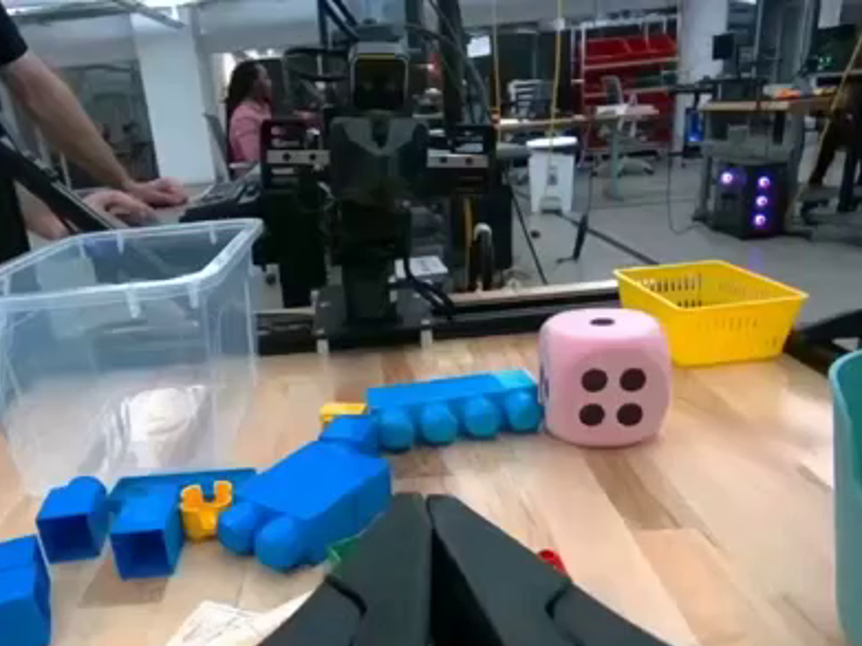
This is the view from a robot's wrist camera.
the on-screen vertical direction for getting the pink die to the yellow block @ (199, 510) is down
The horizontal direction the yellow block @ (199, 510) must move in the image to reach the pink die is right.
